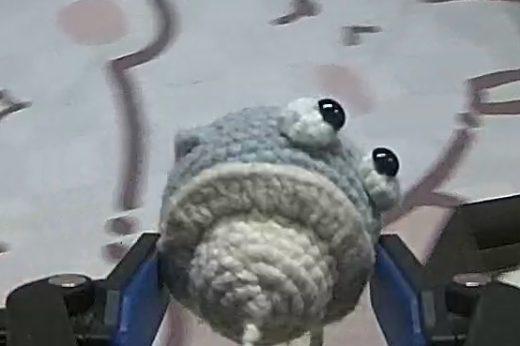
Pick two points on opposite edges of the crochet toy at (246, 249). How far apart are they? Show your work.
Real span ≈ 4.2 cm
Endpoints: (159, 218), (364, 291)
Apparent span = √((364 - 159)² + (291 - 218)²) = 218 px
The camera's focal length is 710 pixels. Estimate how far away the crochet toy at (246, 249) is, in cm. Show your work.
Depth = focal length · real span / apparent span = 710 · 4.2 / 218 = 13.7 cm
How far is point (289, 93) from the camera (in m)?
0.43
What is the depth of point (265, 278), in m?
0.12
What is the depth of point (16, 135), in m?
0.38
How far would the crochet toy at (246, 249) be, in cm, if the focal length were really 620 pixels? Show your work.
Depth = focal length · real span / apparent span = 620 · 4.2 / 218 = 11.9 cm
